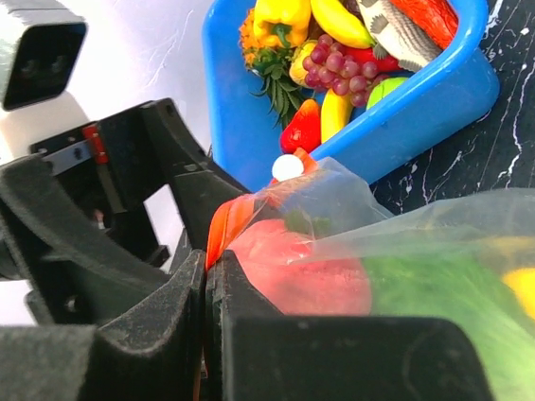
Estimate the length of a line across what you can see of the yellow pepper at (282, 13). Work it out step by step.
Actual span ~ 6.8 cm
Endpoints: (255, 13), (311, 13)
Span in the image = 311 - 255 = 56 px
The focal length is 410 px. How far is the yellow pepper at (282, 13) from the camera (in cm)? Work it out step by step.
Distance from the camera = focal length * actual span / span in the image = 410 * 6.8 / 56 = 49.8 cm
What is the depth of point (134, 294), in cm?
15.7
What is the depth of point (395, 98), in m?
0.31
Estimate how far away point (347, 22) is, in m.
0.45
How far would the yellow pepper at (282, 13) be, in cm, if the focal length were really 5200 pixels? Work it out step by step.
Distance from the camera = focal length * actual span / span in the image = 5200 * 6.8 / 56 = 631.4 cm
